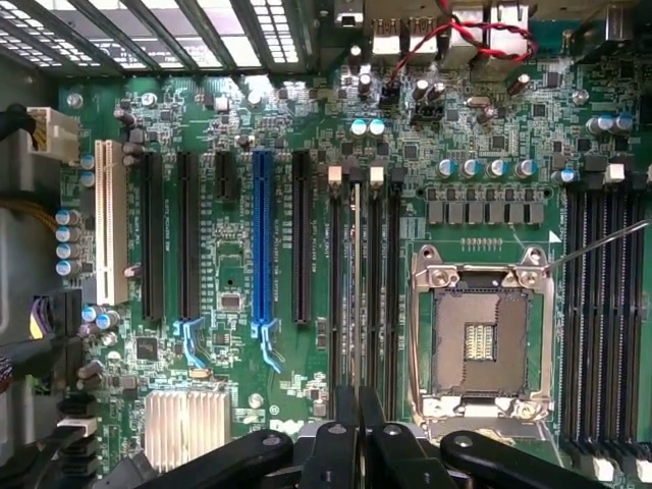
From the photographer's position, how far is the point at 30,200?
0.679ft

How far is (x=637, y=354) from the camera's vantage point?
0.21m

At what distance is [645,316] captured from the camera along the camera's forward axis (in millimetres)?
210

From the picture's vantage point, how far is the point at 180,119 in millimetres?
218

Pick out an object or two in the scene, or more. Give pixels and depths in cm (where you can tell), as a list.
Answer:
- square metal chip socket (481, 341): 21.4 cm
- ram (358, 275)
- small silver heat sink (186, 428): 21.6 cm

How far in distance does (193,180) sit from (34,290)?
10.3cm

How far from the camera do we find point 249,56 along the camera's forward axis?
7.78 inches

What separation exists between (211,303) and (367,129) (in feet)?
0.41

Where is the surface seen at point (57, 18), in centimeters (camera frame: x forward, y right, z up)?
(16.2, -10.9, 9.4)

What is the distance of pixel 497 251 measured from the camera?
21.3cm

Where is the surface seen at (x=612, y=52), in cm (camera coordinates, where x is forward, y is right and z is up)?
(19.9, 14.4, 9.9)

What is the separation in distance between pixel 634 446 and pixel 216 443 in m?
0.22

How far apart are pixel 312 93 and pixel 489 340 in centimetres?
16.4

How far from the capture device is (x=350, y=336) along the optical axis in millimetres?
215

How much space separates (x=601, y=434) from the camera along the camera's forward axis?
0.21 meters
